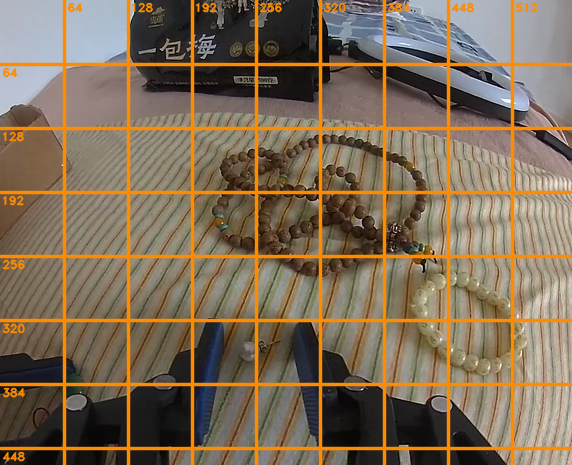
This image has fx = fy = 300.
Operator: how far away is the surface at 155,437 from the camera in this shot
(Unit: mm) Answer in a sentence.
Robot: From where the picture was taken, the surface at 155,437 is about 51 mm away.
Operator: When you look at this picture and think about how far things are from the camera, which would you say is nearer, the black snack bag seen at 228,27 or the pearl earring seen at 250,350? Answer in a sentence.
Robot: The black snack bag seen at 228,27 and the pearl earring seen at 250,350 differ in depth, and the closer of them is the pearl earring.
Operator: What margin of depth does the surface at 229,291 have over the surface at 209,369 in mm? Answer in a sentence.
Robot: The distance from the camera to the surface at 229,291 exceeds that to the surface at 209,369 by 50 mm.
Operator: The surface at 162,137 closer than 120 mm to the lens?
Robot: no
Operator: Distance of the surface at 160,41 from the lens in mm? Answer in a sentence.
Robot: The surface at 160,41 lies at roughly 269 mm from the camera.
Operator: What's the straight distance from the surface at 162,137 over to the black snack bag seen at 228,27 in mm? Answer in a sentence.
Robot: The distance separating the surface at 162,137 and the black snack bag seen at 228,27 is roughly 136 mm.
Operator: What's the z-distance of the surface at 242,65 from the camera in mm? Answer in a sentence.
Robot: From where the picture was taken, the surface at 242,65 is about 257 mm away.
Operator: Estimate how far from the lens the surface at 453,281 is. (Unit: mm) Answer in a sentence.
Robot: The camera is separated from the surface at 453,281 by 130 mm.
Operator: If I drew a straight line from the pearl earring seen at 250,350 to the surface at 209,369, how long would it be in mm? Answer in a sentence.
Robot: A string stretched from the pearl earring seen at 250,350 to the surface at 209,369 would measure 33 mm.
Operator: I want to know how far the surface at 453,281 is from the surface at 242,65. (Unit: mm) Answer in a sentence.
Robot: Going straight from the surface at 453,281 to the surface at 242,65 covers 260 mm.
